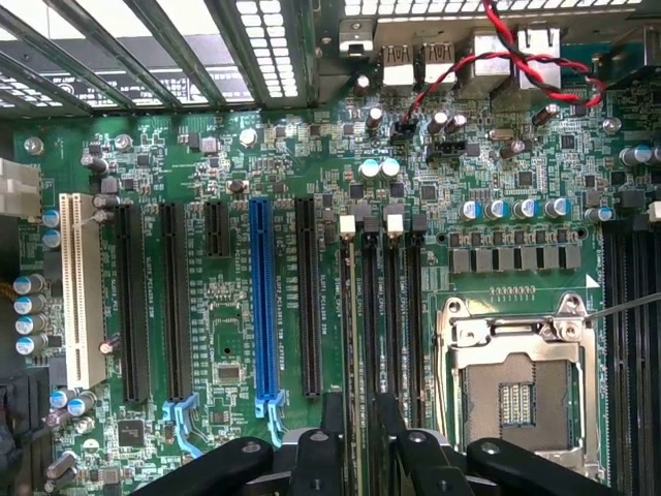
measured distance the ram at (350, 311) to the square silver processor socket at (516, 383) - 8.5 centimeters
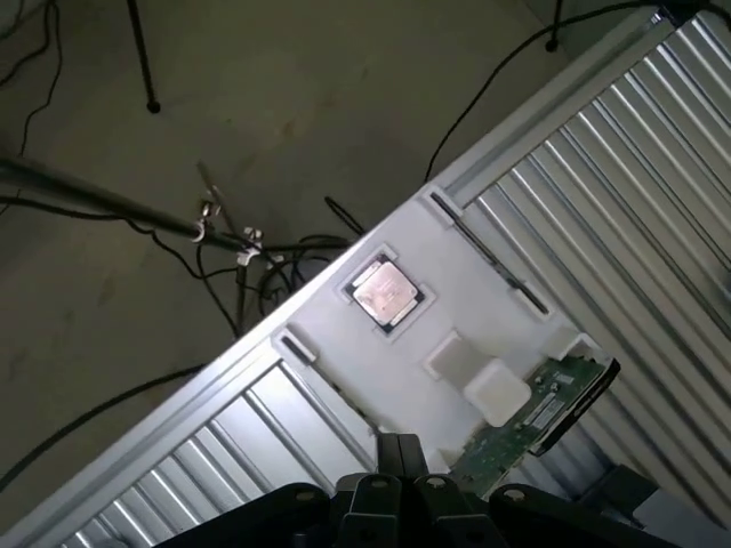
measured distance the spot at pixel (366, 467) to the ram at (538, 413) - 15.3 centimeters
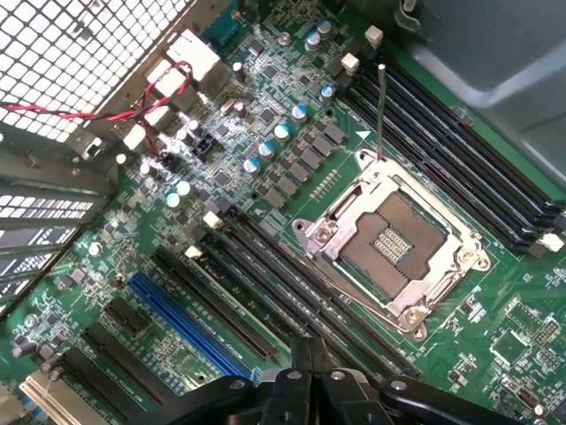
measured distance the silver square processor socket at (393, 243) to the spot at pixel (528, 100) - 9.9 centimeters
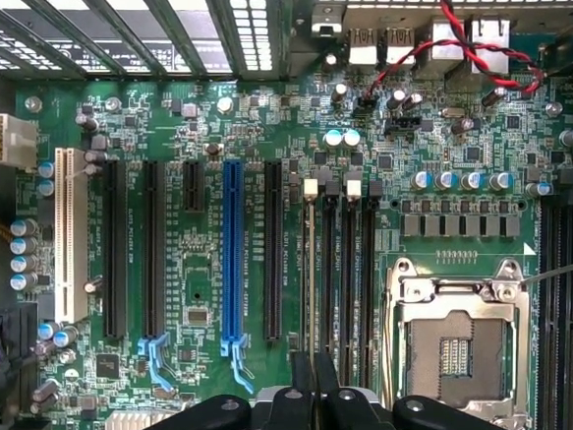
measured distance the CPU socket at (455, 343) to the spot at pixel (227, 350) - 11.8 centimeters
